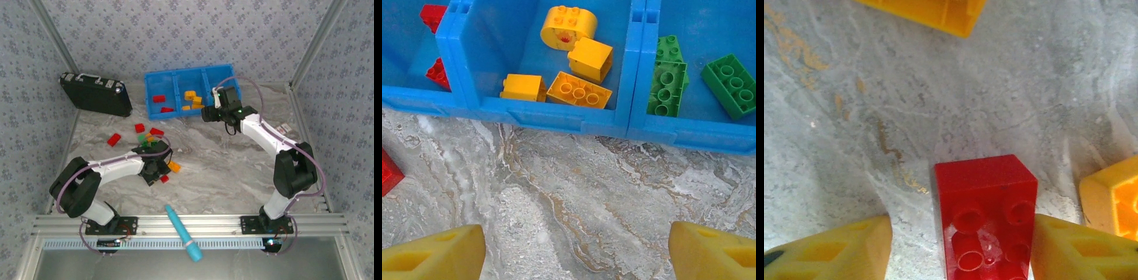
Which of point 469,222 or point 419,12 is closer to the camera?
point 469,222

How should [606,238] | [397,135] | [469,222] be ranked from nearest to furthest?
[606,238] < [469,222] < [397,135]

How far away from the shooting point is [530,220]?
0.26 m

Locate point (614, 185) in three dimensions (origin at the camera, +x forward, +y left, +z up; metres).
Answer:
(0.258, -0.047, -0.046)

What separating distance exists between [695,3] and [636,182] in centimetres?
24.2

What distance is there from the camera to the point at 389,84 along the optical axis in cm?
31.1

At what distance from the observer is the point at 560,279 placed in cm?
23.5

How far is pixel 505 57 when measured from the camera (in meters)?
0.28

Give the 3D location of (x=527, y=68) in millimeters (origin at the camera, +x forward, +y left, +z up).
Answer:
(315, 52, 89)

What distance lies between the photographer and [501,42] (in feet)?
0.88

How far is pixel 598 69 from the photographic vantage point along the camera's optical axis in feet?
0.87

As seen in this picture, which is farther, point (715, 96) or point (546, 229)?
point (715, 96)

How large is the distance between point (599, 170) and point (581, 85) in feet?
0.31

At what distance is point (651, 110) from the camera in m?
0.26

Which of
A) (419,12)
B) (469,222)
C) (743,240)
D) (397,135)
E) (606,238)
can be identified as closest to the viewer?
(743,240)

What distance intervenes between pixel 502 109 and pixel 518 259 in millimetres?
146

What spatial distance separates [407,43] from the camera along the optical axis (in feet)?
1.08

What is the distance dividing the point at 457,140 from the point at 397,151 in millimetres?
76

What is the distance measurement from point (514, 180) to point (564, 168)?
0.181ft

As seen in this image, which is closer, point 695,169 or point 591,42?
point 695,169

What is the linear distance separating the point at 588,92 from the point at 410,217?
0.24m

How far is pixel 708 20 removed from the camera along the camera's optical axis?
30.4cm

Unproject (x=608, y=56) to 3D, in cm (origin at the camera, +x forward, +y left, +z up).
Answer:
(27.3, -4.3, 9.1)
